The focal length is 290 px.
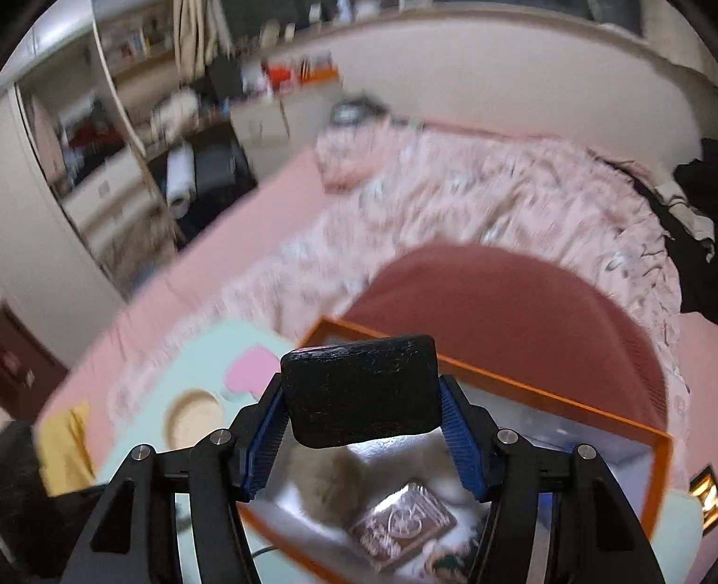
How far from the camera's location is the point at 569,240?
362 mm

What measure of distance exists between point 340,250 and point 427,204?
0.635 ft

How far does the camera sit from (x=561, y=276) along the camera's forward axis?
0.217m

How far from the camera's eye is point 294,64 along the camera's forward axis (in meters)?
1.114

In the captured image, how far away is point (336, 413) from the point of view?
0.099 metres

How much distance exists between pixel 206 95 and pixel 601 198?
1931 millimetres

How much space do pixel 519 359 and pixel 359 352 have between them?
136 mm

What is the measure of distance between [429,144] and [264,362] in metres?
0.614

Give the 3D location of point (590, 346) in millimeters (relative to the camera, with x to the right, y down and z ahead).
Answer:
(179, 39, 169)

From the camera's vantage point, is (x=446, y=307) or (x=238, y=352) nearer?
(x=446, y=307)

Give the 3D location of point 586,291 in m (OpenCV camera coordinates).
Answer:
(0.205, -0.004, 0.204)

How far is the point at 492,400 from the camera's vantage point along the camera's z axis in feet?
0.501

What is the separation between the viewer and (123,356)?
1.757 ft

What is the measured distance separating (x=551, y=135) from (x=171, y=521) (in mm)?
1258

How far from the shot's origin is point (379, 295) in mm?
252

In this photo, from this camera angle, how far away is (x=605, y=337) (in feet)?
0.561

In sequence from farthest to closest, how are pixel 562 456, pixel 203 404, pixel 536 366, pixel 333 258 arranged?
pixel 333 258, pixel 203 404, pixel 536 366, pixel 562 456

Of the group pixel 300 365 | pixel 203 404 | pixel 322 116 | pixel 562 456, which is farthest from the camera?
pixel 322 116

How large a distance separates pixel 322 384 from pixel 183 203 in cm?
150.1

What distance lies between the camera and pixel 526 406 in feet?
0.465

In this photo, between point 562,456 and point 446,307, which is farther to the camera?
point 446,307

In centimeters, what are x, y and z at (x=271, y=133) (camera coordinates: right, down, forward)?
(-37.5, -68.6, 107.9)

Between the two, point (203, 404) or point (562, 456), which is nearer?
point (562, 456)
